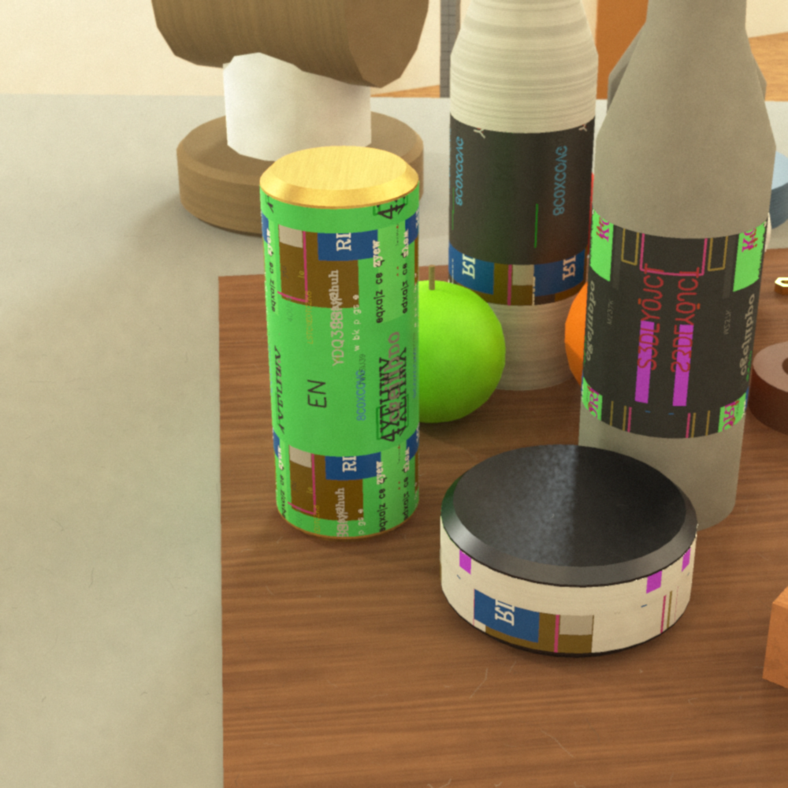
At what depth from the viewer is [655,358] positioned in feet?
1.653

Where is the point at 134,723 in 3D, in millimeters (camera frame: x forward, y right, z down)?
(446, -79, 100)

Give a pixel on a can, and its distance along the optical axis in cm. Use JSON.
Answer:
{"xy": [567, 550], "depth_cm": 46.4}

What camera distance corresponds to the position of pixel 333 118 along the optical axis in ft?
2.626

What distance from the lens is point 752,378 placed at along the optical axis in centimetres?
61.3

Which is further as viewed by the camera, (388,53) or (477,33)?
(388,53)

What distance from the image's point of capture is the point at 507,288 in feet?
2.020

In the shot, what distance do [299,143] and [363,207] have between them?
341 millimetres

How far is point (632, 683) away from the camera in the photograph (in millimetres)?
460

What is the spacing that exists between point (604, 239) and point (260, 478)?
0.166 meters

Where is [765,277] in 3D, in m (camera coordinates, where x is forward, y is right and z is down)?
(0.745, 0.188, -0.059)

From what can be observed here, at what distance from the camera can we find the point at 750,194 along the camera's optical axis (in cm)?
48.1

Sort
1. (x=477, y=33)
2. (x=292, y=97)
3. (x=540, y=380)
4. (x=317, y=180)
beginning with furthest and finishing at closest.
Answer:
(x=292, y=97), (x=540, y=380), (x=477, y=33), (x=317, y=180)

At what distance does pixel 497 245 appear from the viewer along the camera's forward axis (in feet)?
1.995

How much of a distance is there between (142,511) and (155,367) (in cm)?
12.2

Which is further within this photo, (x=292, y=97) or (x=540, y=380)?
(x=292, y=97)

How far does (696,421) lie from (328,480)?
0.130 metres

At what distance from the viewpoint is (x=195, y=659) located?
1.554 feet
